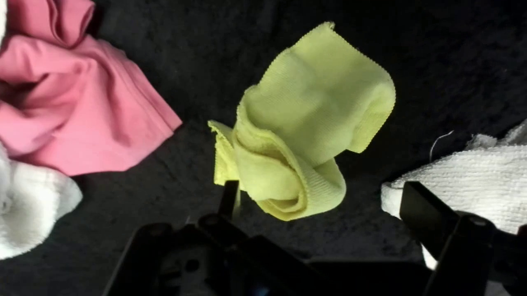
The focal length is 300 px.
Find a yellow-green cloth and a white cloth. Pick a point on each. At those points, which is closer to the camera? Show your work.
Yellow-green cloth: pixel (317, 102), depth ~ 24.1 cm
White cloth: pixel (489, 176), depth ~ 27.1 cm
Compare the depths: 24.1 < 27.1
Answer: yellow-green cloth
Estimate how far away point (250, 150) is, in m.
0.217
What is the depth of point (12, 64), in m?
0.211
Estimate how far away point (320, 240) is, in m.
0.351
